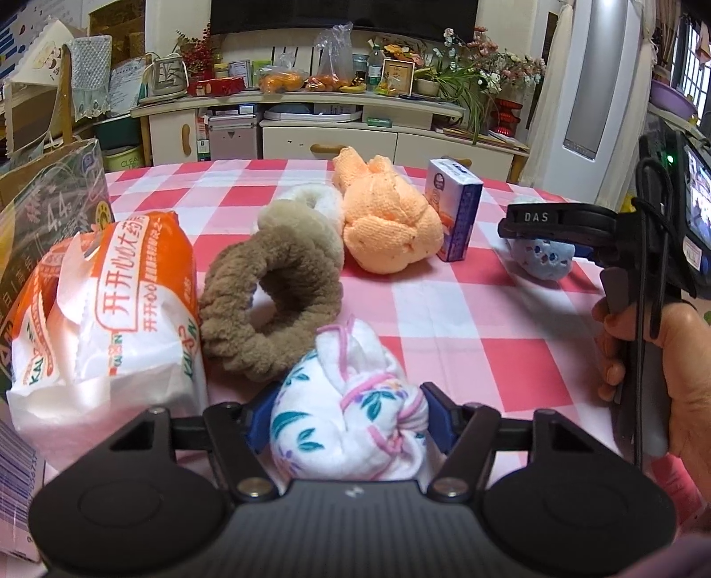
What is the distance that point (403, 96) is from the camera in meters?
1.088

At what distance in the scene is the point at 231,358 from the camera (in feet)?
0.408

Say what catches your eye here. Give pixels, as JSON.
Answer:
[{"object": "brown scrunchie", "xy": [267, 307]}]

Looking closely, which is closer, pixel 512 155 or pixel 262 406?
pixel 262 406

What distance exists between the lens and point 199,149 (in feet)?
3.740

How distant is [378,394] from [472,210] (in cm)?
17.3

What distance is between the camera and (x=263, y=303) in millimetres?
199

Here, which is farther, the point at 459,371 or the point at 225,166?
the point at 225,166

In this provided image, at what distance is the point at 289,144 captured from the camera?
1.139 metres

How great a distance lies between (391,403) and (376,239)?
0.120m

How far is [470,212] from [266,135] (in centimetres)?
114.5

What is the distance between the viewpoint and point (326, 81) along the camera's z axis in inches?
39.85

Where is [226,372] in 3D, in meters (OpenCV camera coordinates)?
(-0.067, 0.032, 0.162)

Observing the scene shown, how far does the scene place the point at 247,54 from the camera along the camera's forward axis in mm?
1085

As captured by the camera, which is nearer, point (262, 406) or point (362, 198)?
point (262, 406)

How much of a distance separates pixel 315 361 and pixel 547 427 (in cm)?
8.2

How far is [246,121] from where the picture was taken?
41.64 inches

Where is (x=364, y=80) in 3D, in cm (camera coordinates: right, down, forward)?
(4.1, -93.4, 111.0)
